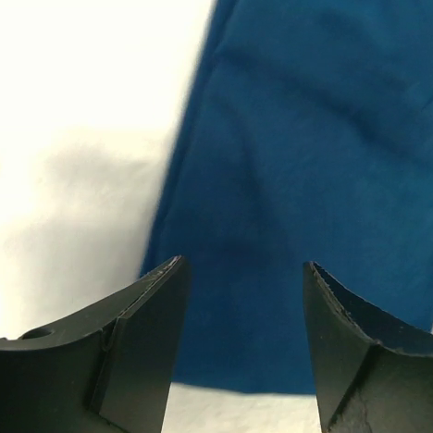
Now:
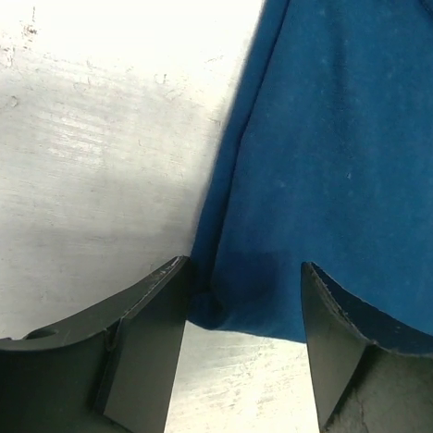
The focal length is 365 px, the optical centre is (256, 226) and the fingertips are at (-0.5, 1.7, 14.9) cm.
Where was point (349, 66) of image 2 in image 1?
[260, 157]
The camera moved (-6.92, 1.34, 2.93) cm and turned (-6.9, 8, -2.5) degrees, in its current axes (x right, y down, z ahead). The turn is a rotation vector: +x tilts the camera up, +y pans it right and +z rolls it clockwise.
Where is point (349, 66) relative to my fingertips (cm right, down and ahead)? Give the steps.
Same point in image 1: (260, 157)
Lens distortion: small
Corrected for the turn = (260, 157) rotated by (6.9, -8, 2.5) degrees = (212, 109)
Disparity in x = 212 − 349 = -137 px
Pixels from centre = 212 − 256 = -44 px
Depth = (focal length × move right − pixels from centre × move ahead) ÷ disparity = (365 × (-6.92) − (-44) × 2.93) ÷ (-137) = (-2525.8 − (-128.92)) ÷ (-137) = -2396.88 ÷ (-137) = 17.5 cm
Right of the camera = (x − centre x) × depth ÷ focal length = (349 − 256) × 17.5 ÷ 365 = 4.5 cm
Down from the camera = (y − centre y) × depth ÷ focal length = (66 − 226) × 17.5 ÷ 365 = -7.7 cm
Offset = (right, down, depth) − fingertips = (4.5, -7.7, 17.5) − (-0.5, 1.7, 14.9) = (5.0, -9.4, 2.6) cm
Between the fingers? no
